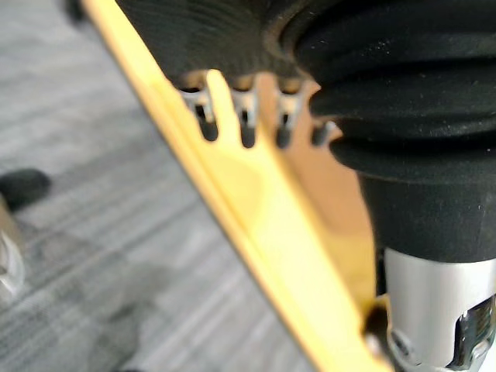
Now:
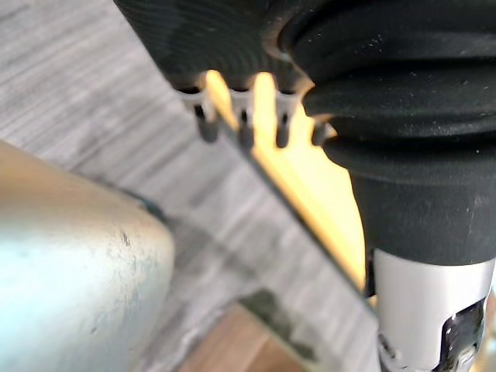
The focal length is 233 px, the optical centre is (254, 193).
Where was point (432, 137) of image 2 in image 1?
on the gripper
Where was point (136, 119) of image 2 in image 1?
[111, 195]
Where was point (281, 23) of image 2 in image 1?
on the gripper
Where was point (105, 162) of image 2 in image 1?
[64, 242]
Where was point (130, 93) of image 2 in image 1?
[110, 168]
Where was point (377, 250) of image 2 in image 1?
on the gripper
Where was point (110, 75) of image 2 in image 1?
[91, 149]
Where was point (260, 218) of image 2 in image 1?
[232, 304]
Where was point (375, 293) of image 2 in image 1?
on the gripper
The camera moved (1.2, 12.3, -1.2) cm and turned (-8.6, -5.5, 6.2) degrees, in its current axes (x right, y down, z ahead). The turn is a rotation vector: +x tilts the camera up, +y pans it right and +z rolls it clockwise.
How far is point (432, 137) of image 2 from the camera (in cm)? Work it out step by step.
Same point in image 1: it moves with the camera, so can't triangulate
Estimated depth ≈ 6.1 cm
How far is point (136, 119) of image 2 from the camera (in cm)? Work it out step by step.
Same point in image 1: (111, 195)
Lens distortion: small
Corrected for the turn = (111, 195) rotated by (8.6, 5.5, -6.2) degrees = (139, 174)
Shift in y = 174 - 119 = 55 px
Pixels from centre = 174 - 193 = -19 px
Depth = (focal length * move down - pixels from centre * move ahead) / shift = (233 * 12.3 - (-19) * (-1.2)) / 55 = (2865.9 - 22.8) / 55 = 2843.1 / 55 = 51.7 cm
